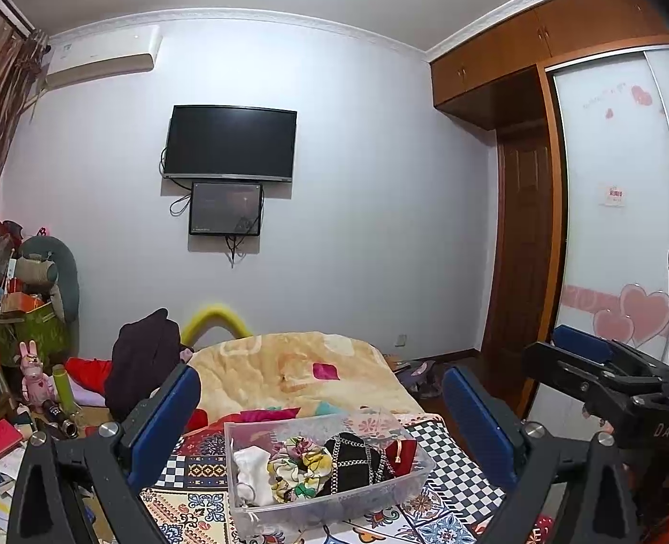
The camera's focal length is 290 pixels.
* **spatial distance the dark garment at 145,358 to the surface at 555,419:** 182 cm
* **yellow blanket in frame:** yes
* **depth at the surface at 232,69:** 143 cm
